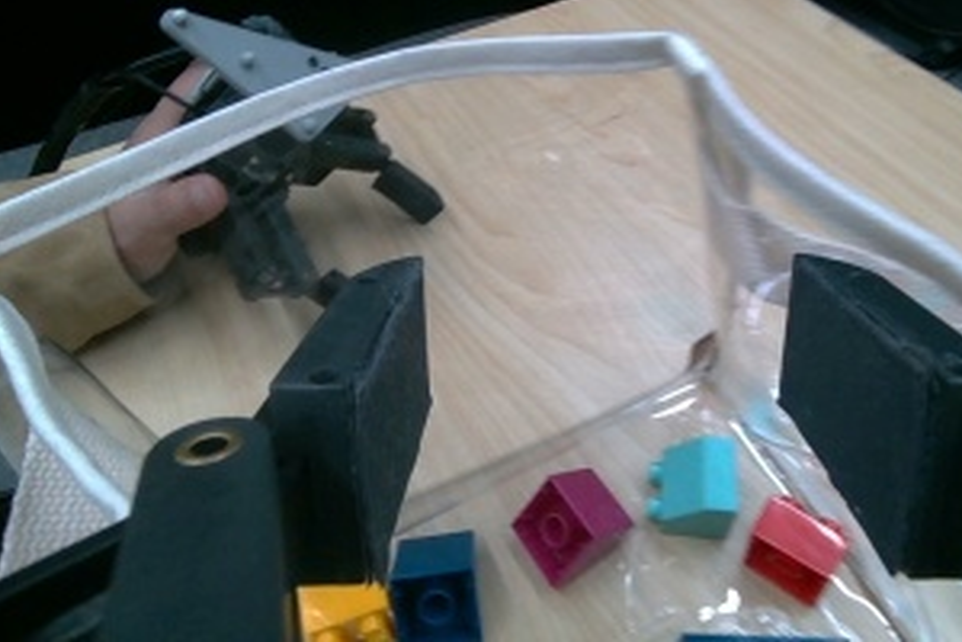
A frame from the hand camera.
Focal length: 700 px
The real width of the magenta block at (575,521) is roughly 42 mm.
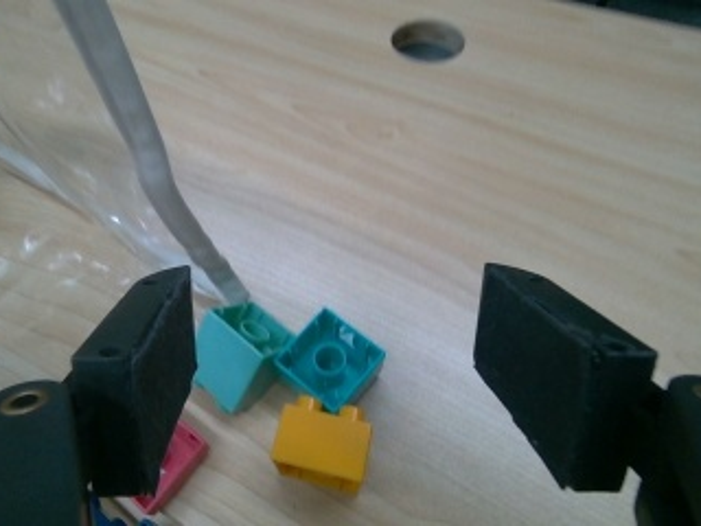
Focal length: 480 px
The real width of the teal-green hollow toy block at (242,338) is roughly 41 mm.
